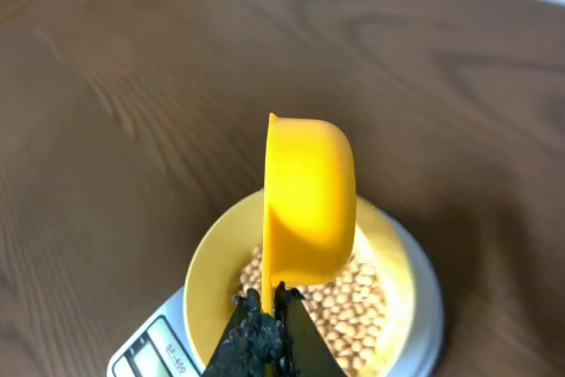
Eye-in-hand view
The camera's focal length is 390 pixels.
(1) If only the left half of the picture were blacked out, would the scale at (156, 369) be mostly blacked out too?
Solution: Yes
(2) From the viewpoint of someone looking out from the camera, is the scale at (156, 369) on their left or right?
Solution: Left
